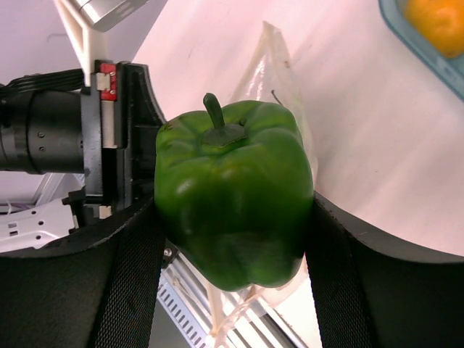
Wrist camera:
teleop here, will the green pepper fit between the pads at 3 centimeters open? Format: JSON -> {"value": false}
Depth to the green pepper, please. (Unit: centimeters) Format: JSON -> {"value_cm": 10.0}
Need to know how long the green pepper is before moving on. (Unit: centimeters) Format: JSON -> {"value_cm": 9.1}
